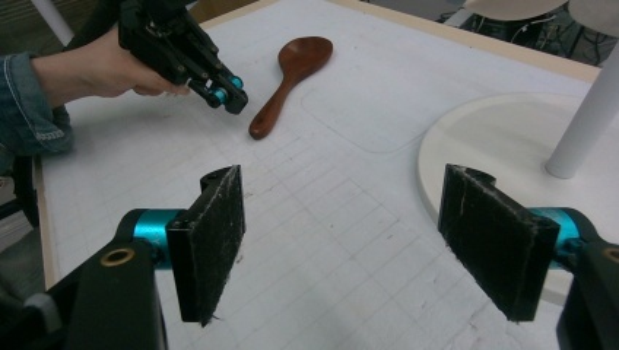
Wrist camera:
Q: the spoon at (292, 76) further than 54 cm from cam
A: no
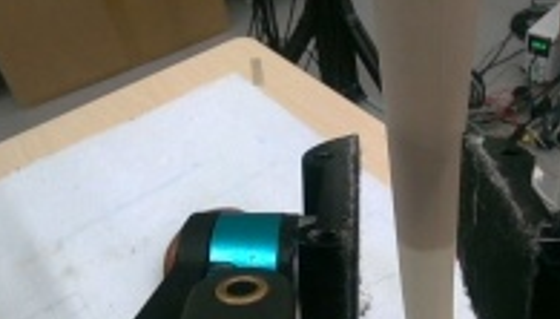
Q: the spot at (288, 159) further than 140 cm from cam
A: no
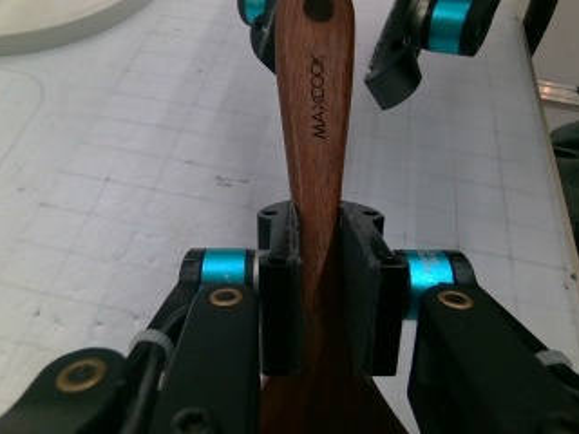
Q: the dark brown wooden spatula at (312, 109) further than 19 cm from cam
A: no
